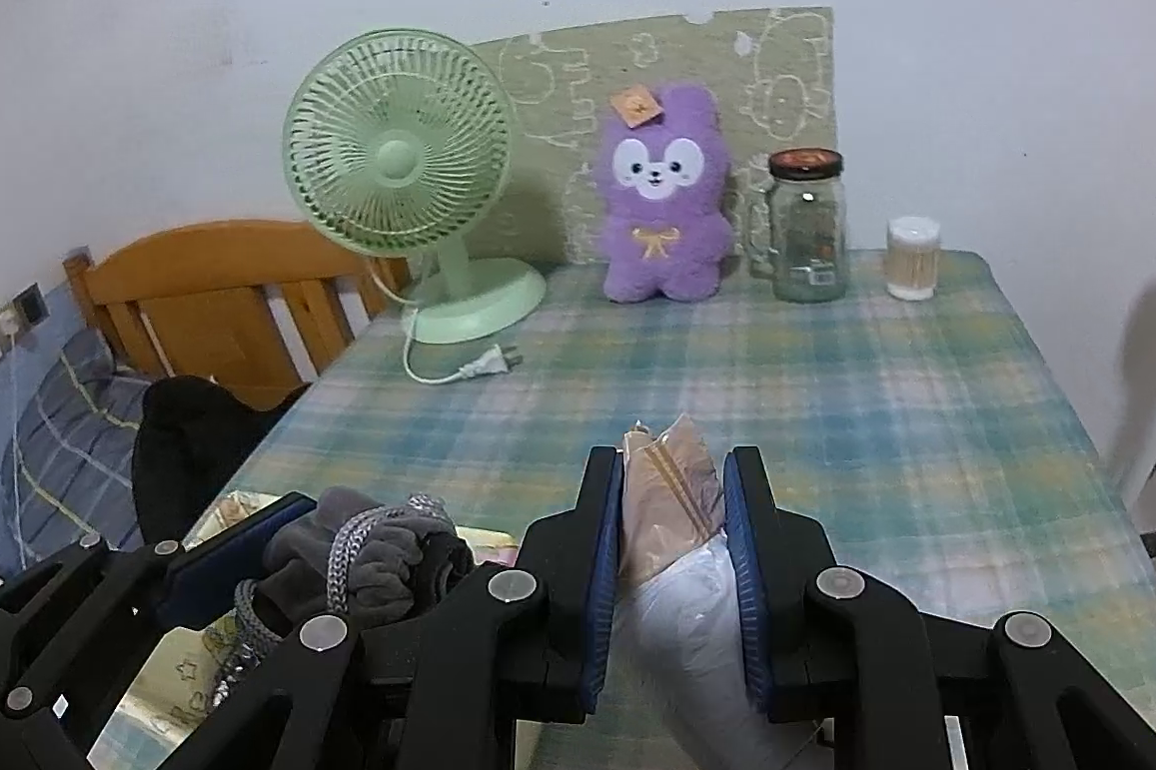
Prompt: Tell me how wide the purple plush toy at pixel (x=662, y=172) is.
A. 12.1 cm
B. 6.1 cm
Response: A

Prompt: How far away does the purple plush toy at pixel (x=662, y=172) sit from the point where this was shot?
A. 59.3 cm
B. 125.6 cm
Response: A

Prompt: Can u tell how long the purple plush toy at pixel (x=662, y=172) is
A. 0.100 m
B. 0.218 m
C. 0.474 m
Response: B

